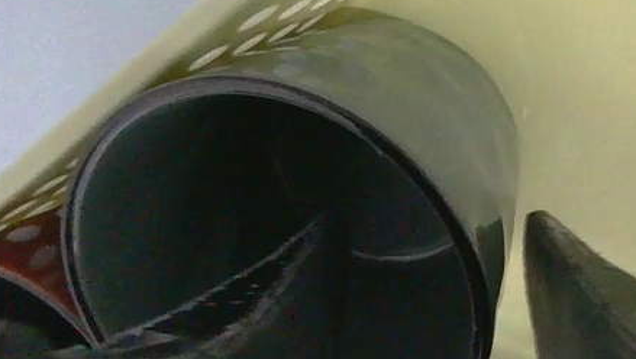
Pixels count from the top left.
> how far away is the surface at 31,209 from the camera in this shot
16.6 cm.
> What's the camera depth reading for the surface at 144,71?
12.3 cm.
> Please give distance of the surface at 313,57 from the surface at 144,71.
3.2 cm.
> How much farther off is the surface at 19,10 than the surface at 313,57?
11.6 cm.
